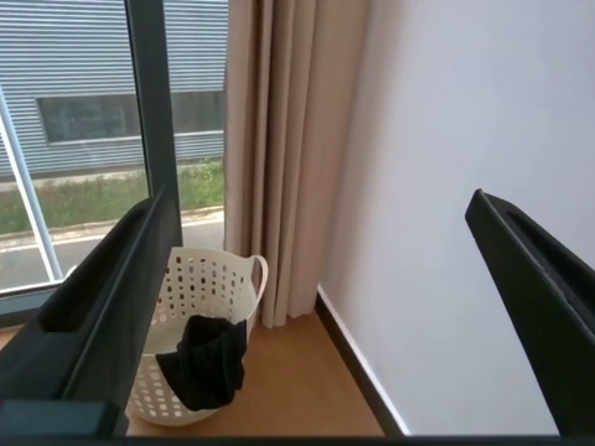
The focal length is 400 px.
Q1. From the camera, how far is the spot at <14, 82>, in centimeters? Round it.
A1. 99 centimeters

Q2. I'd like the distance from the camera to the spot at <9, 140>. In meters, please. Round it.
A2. 1.09 meters

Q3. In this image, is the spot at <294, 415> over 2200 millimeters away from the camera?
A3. No

